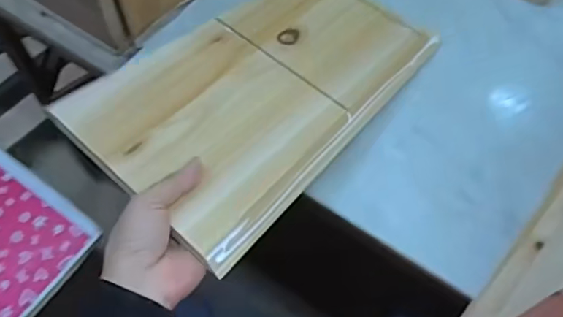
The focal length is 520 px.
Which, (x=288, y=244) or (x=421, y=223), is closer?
(x=421, y=223)

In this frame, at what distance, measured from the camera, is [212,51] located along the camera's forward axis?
0.531m

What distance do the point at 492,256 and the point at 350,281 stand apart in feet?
2.059

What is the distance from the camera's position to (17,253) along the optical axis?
755 millimetres

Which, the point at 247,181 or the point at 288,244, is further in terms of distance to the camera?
the point at 288,244

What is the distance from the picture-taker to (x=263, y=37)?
55.1 cm

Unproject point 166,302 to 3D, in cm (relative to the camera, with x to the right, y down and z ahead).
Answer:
(-8.4, 10.5, 37.5)

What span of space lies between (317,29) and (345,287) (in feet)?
2.207

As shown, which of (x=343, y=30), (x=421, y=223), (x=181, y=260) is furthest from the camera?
(x=343, y=30)

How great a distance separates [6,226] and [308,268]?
58.3 cm

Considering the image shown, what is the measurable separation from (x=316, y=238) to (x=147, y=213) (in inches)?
28.89

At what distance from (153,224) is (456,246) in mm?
277

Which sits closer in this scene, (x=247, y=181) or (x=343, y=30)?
(x=247, y=181)

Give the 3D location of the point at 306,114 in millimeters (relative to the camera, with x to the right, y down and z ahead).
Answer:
(23, -41, 487)

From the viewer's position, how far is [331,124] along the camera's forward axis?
0.487 meters

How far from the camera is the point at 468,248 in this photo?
48.3 centimetres

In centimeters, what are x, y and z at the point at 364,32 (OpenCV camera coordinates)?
(9.0, -13.7, 56.5)

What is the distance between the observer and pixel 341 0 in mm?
588

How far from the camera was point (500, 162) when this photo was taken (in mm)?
514

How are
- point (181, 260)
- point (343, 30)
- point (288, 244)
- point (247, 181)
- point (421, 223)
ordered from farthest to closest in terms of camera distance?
point (288, 244)
point (343, 30)
point (421, 223)
point (247, 181)
point (181, 260)

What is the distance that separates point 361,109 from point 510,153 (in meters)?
0.153

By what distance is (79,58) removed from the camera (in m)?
0.601

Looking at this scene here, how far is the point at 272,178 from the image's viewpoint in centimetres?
45.2
